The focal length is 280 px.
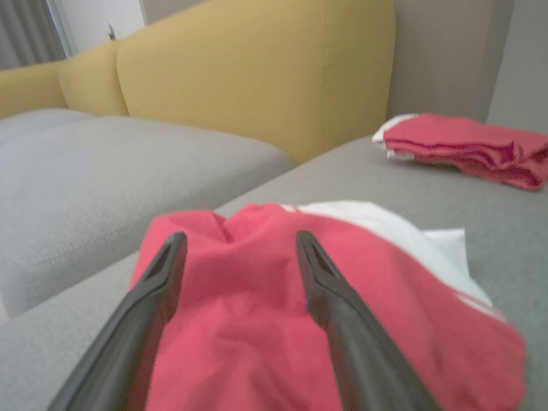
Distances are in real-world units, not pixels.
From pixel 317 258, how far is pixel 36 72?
2680 millimetres

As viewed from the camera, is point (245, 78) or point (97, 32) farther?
point (97, 32)

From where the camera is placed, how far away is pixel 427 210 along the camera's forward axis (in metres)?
0.270

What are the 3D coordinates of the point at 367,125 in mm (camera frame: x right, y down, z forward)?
(228, -195, 725)

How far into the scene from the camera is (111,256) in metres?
0.367

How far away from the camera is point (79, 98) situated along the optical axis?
1710mm

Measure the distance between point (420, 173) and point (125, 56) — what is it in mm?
1260

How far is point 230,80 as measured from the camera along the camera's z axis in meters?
0.730

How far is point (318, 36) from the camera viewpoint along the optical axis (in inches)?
21.93

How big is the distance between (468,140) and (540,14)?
0.614m

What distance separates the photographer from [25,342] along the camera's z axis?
164mm

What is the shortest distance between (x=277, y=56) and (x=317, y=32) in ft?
0.318

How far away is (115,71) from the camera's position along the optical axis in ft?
4.060

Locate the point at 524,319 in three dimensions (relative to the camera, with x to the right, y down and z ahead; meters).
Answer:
(0.139, 0.064, 0.162)

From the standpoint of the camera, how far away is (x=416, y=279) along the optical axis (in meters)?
0.136

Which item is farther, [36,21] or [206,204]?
[36,21]

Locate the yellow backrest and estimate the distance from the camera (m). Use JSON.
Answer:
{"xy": [245, 73], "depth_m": 0.689}

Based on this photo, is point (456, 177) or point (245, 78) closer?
point (456, 177)
